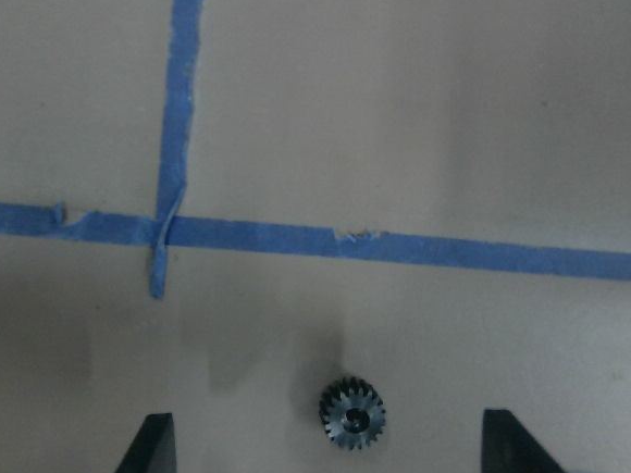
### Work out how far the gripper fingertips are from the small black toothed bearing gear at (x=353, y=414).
Approx. 1.1 cm

